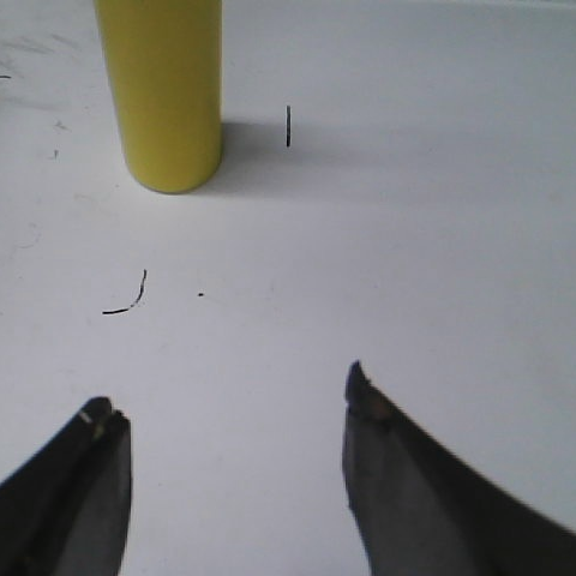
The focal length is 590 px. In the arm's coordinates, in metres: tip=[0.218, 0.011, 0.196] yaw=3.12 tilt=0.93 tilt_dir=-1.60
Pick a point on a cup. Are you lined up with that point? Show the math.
Cup: at (160, 42)
Spot straight below the gripper: (234, 561)
Gap right in the image ≈ -0.030 m
Gap up in the image ≈ 0.205 m
Image right, in the arm's axes = (cos(yaw), sin(yaw)) = (cos(3.12), sin(3.12)) = (-1.000, 0.022)
Image up, in the arm's axes = (-sin(yaw), cos(yaw)) = (-0.022, -1.000)
Move = gap right · image right + gap up · image up = -0.030 · (-1.000, 0.022) + 0.205 · (-0.022, -1.000) = (0.025, -0.206) m
New position = tip + move = (0.218, 0.011) + (0.025, -0.206) = (0.243, -0.195) m
Length of the move = √(0.025² + (-0.206)²) = 0.208 m
Lined up (within 0.02 m)? 0.208 ≥ 0.02, so no
